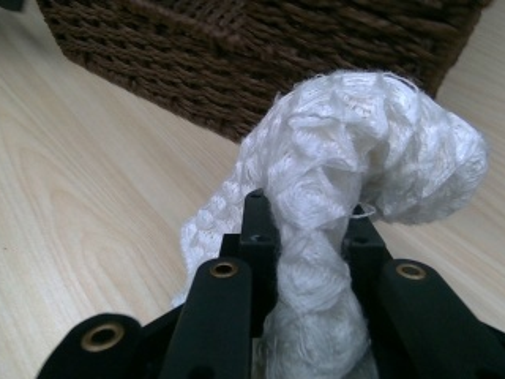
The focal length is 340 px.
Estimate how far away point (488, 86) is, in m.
0.268
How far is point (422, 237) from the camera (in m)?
0.191
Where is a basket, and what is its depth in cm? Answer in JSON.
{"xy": [205, 57], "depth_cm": 18.3}
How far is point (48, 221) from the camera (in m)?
0.186
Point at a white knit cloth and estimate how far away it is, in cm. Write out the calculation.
Location: (355, 141)
Edges: (265, 327), (399, 79)
Apparent size = √((399 − 265)² + (327 − 79)²) = 282 px
Actual size ≈ 7.1 cm
Distance = focal length × actual size / apparent size = 340 × 7.1 / 282 = 8.6 cm
